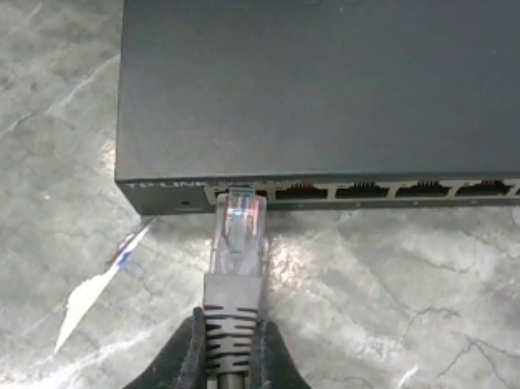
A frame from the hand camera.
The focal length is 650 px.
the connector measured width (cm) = 1.3
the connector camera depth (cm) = 14.7
